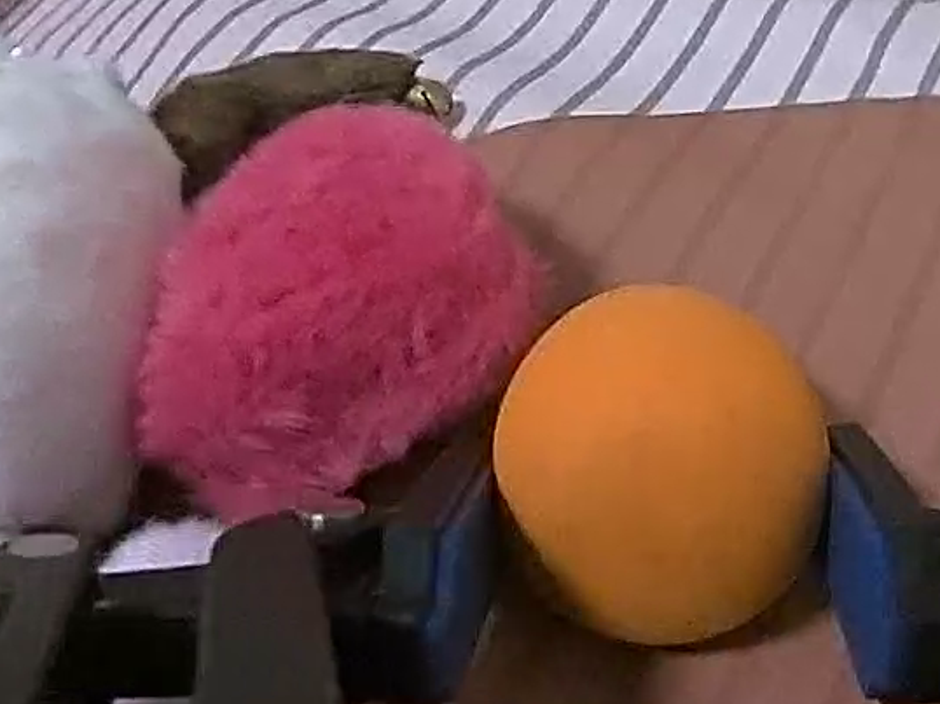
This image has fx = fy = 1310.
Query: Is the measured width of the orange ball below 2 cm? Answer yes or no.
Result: no
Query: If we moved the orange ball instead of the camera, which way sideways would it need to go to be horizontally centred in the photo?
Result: left
